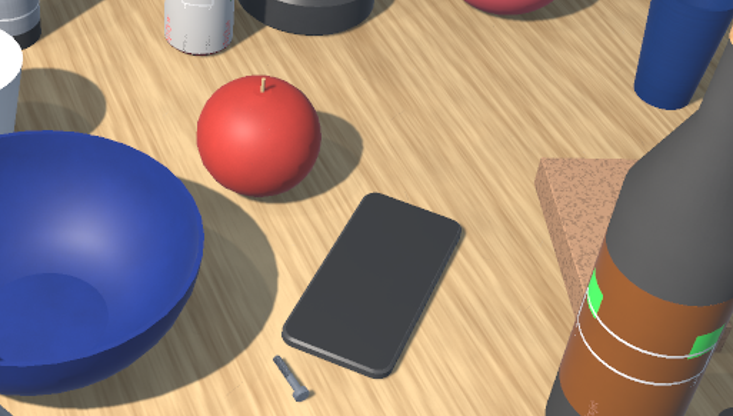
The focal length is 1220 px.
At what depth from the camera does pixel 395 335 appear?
2.486 feet

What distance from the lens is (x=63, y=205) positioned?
778 millimetres

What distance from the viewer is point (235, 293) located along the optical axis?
778 mm

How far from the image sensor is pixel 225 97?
805 millimetres

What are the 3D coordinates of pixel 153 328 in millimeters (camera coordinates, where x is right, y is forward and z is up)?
(-114, 661, -64)

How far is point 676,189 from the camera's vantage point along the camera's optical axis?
1.897ft

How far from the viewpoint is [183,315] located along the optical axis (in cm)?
76.1

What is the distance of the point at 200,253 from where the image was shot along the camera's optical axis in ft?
2.293

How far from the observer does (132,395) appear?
2.338 feet

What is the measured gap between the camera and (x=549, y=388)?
2.467ft
